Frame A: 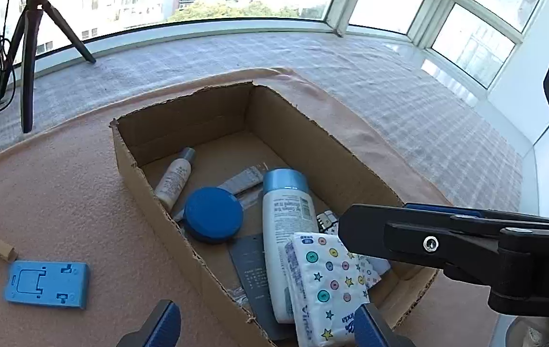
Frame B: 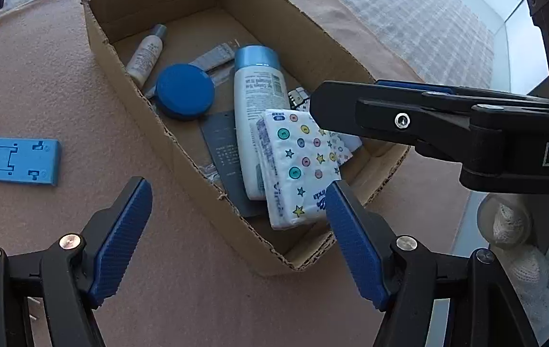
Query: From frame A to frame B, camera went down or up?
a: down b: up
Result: a: down
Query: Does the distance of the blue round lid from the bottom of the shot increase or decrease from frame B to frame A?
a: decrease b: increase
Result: a: decrease
